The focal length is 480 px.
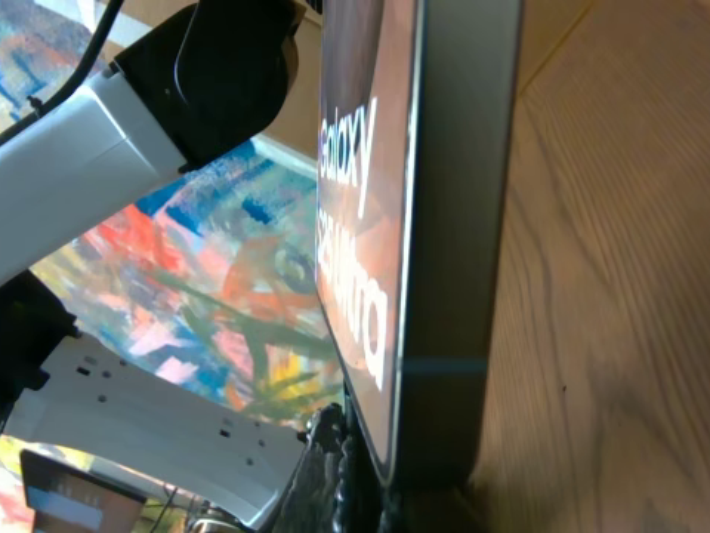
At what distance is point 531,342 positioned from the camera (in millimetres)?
450

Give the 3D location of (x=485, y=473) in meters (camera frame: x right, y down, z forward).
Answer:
(0.117, 0.184, 0.429)

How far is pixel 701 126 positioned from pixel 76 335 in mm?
489

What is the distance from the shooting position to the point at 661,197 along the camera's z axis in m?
0.38

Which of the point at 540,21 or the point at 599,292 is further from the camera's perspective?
the point at 540,21

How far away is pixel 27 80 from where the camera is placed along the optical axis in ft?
2.63

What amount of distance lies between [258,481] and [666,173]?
394 mm

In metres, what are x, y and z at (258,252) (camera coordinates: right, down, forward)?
(-0.205, -0.030, 1.018)

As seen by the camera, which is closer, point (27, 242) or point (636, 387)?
point (27, 242)

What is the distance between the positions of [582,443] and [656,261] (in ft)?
0.47

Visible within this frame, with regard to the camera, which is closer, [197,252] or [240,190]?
[240,190]

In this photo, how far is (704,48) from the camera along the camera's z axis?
1.317 ft

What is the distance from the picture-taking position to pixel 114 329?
1.24 metres

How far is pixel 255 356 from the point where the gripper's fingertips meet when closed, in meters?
1.20

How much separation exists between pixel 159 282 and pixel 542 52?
90.4 cm

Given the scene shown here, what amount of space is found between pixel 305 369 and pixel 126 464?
0.95 m

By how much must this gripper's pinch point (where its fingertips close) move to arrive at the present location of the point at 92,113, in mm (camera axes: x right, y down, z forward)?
(-114, -101, 113)

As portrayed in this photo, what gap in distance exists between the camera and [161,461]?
32.6cm

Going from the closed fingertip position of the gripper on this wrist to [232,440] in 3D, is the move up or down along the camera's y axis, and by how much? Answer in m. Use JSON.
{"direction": "down", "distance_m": 0.091}

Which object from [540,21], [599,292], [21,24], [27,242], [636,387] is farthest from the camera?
[21,24]

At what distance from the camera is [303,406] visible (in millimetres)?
1374

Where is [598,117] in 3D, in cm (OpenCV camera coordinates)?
(25.5, -15.6, 50.2)

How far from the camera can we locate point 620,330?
35.8 cm

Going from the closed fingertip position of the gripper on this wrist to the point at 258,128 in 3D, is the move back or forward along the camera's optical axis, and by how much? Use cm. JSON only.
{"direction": "forward", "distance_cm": 11.9}

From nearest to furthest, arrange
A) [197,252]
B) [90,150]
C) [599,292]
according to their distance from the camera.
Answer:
[90,150] < [599,292] < [197,252]

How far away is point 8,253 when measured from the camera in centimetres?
24.5

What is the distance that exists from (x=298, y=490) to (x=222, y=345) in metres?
1.23
